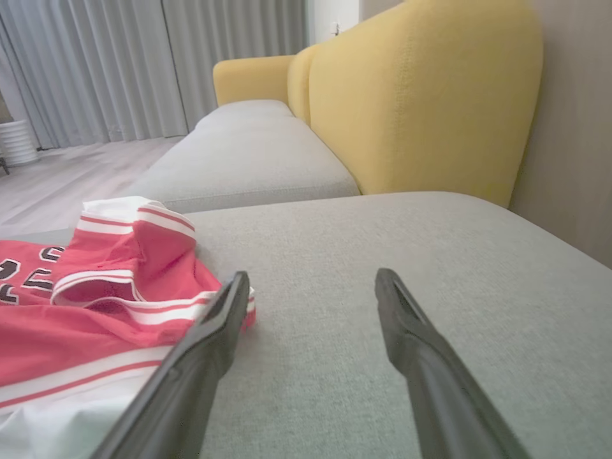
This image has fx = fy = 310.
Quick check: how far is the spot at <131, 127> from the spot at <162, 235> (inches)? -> 156.6 in
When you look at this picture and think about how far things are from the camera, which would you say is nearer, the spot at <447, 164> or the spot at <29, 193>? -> the spot at <447, 164>
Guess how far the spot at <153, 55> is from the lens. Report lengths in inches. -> 132.2 in
